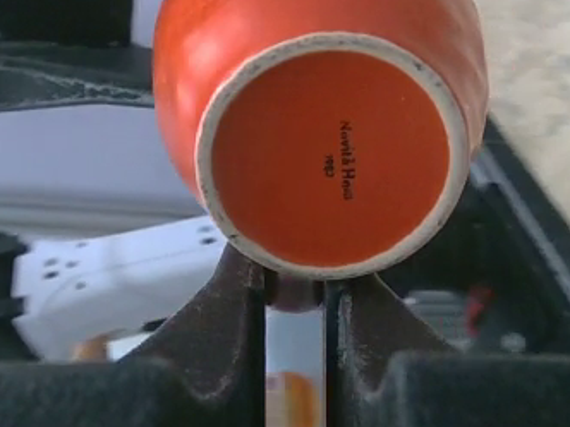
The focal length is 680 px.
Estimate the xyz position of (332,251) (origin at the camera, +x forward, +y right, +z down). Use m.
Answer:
(0.100, 0.007, 0.005)

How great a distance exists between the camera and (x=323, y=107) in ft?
0.296

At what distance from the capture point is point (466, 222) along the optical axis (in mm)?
508

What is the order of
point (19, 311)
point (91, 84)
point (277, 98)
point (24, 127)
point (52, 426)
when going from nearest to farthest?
point (52, 426) < point (277, 98) < point (91, 84) < point (19, 311) < point (24, 127)

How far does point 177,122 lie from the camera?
0.331 feet

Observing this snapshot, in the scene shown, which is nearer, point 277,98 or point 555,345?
point 277,98

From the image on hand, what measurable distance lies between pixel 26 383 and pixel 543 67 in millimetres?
494

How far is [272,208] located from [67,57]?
11.9cm

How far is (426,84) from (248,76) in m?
0.024

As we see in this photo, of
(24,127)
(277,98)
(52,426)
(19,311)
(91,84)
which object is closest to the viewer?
(52,426)

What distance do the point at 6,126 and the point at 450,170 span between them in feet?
2.240

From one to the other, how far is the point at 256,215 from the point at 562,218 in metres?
0.400

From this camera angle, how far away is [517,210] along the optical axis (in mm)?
494

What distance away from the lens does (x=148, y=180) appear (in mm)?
775

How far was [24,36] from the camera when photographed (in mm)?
214

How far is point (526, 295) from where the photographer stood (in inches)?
18.29

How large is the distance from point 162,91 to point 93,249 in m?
0.368

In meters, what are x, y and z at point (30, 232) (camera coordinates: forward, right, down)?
(0.758, -0.283, 0.020)

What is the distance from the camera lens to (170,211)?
31.97 inches

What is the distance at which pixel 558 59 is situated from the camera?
0.458 meters

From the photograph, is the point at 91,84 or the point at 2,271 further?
the point at 2,271

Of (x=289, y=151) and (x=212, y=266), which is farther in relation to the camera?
(x=212, y=266)

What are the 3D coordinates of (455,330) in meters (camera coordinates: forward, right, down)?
(0.525, 0.132, 0.090)
